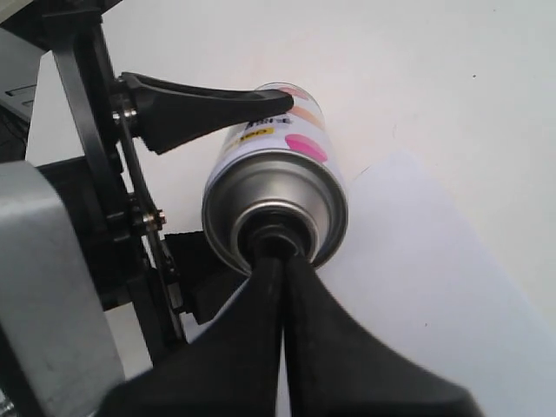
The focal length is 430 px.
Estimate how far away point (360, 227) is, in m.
0.30
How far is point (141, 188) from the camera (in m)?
0.18
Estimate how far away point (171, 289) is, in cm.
21.4
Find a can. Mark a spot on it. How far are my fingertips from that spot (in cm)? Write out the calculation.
Where the fingertips would meet: at (282, 312), depth ≈ 12.0 cm
Can: at (274, 168), depth ≈ 15.4 cm
Forward = object depth − fingertip depth = 15.4 − 12.0 = 3.4 cm
Right of the fingertips ≈ -0.2 cm
Down from the fingertips ≈ -4.2 cm
Distance = √(forward² + right² + down²) = √(3.4² + (-0.2)² + (-4.2)²) = 5.4 cm
